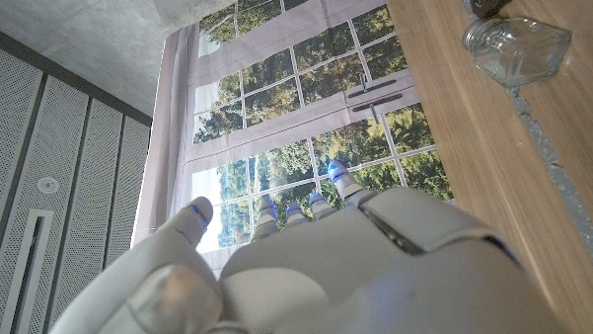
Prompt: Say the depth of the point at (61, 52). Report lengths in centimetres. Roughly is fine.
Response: ~108 cm

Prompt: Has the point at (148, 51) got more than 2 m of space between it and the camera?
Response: no

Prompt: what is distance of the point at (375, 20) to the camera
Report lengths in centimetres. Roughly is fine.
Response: ~68 cm

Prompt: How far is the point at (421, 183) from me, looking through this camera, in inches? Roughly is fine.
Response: ~20 in

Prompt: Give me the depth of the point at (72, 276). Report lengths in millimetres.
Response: ~990 mm

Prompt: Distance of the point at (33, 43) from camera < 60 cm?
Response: no

